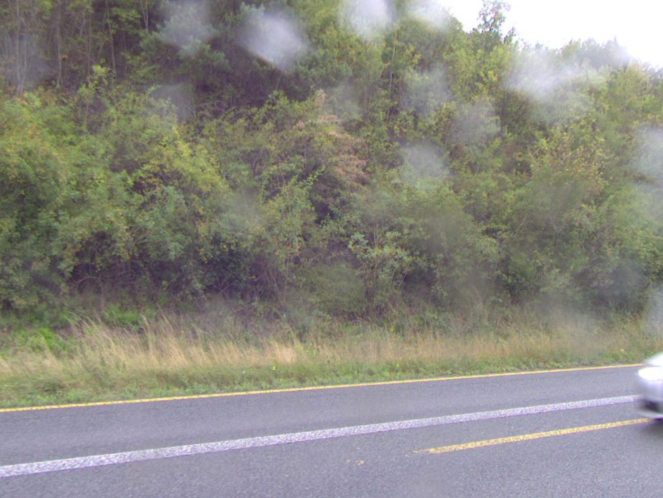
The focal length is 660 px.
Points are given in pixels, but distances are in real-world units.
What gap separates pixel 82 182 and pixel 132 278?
209cm

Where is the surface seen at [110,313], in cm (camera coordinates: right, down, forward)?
(-416, 115, 1206)

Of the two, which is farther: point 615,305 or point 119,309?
point 615,305

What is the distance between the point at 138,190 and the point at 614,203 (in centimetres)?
1496

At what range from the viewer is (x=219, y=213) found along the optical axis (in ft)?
42.9

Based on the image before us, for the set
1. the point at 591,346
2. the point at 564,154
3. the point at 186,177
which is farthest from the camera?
the point at 564,154

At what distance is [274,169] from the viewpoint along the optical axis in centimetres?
1650

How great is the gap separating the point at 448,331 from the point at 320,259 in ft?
11.8

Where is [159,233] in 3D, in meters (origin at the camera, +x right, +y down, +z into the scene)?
(-3.29, -0.29, 12.47)

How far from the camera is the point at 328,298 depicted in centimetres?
1547

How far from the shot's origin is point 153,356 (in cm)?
1097

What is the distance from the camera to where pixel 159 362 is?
34.6ft

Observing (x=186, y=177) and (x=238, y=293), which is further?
(x=238, y=293)

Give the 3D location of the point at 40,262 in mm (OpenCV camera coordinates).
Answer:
(-5248, 226, 11528)

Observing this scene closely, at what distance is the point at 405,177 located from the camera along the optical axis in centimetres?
1847

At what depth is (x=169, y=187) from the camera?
12697mm

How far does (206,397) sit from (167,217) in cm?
562

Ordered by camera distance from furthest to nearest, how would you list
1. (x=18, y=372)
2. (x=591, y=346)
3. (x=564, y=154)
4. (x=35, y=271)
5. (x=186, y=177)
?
(x=564, y=154) > (x=591, y=346) > (x=186, y=177) > (x=35, y=271) > (x=18, y=372)

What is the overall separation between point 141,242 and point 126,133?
234 cm

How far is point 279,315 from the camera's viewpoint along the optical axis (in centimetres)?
1448

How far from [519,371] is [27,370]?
8.39 metres

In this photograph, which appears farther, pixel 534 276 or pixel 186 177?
pixel 534 276

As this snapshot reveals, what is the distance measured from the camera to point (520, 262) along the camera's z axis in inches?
762
